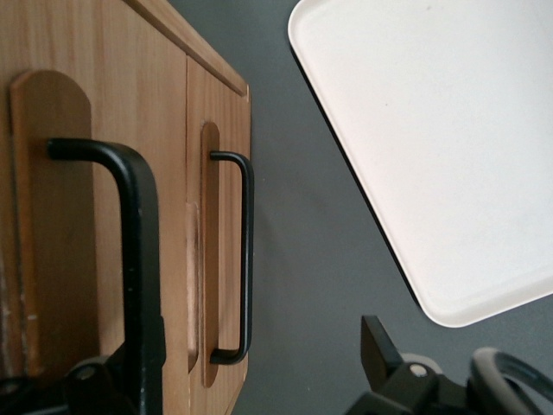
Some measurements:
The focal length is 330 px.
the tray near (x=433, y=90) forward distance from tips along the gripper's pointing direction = 0.203 m
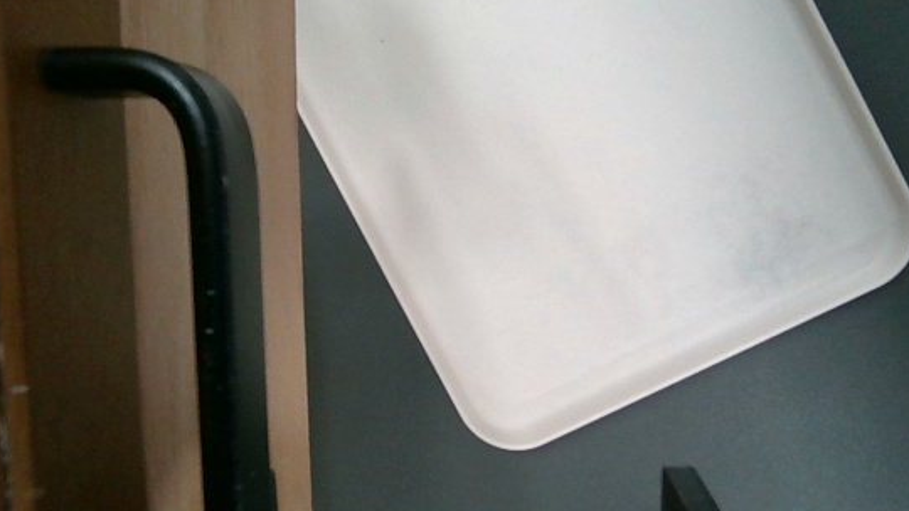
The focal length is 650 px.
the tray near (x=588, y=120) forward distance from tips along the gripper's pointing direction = 0.215 m
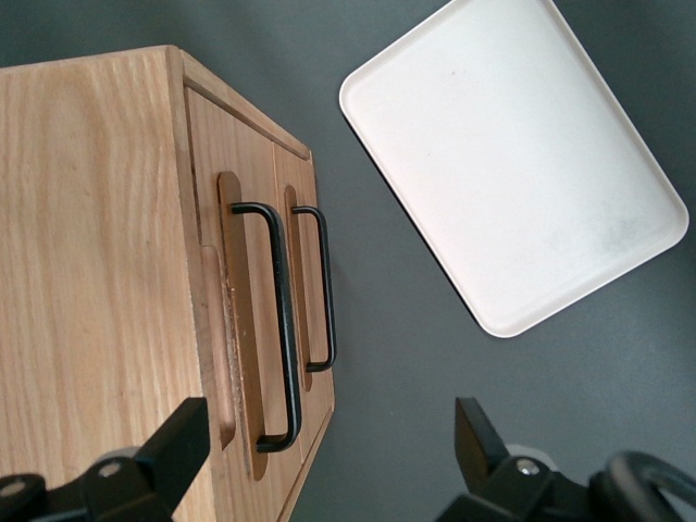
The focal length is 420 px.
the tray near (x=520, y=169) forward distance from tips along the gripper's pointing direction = 0.367 m
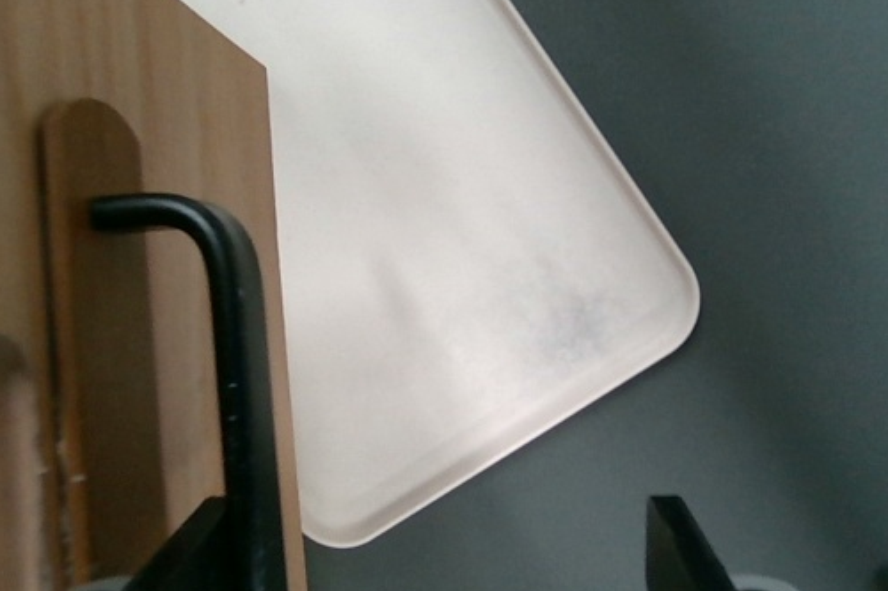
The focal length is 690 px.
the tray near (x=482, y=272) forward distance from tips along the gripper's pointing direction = 0.241 m
